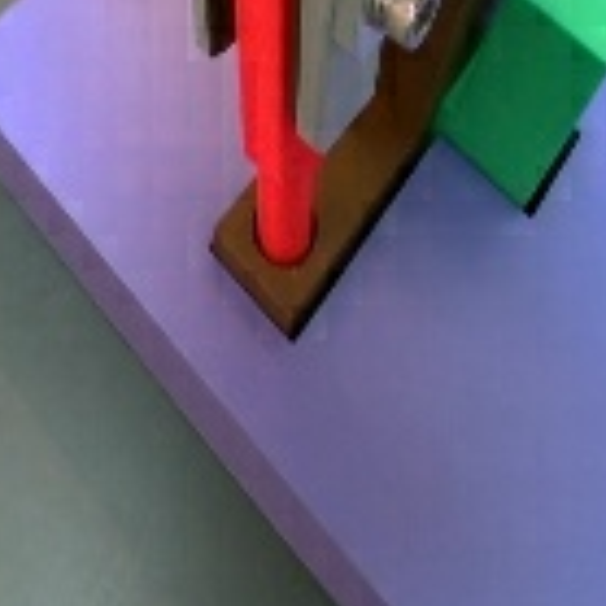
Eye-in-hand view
How far from the camera would you say the spot at pixel column 355, row 490 is, in cm? Number only.
18.6
I need to know which of the spot at pixel column 407, row 23 and the spot at pixel column 464, row 176 is farther from the camera.
spot at pixel column 464, row 176
Judge whether the spot at pixel column 499, row 281 lies more than 50 cm away from the camera.
nope
What's the range from the camera to the spot at pixel column 211, row 542, in cm? Number only.
23.0
Find the distance between the spot at pixel column 320, row 364 and the camera. In cm, please. Number only.
19.5
What distance separates the spot at pixel column 154, row 128 from the camera, in cm? Number only.
21.1
